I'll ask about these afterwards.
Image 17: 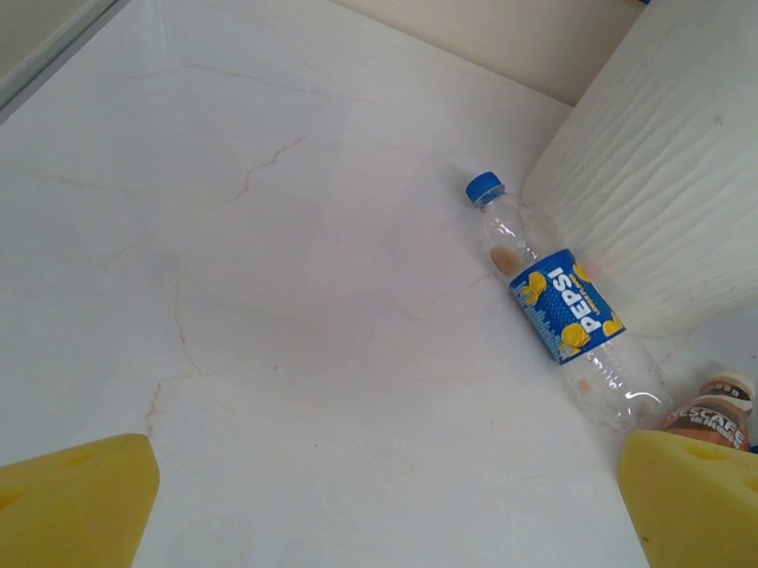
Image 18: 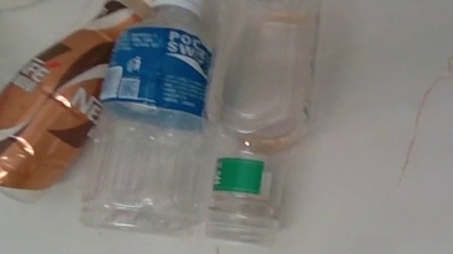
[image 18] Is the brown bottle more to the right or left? left
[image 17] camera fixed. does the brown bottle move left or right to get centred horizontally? left
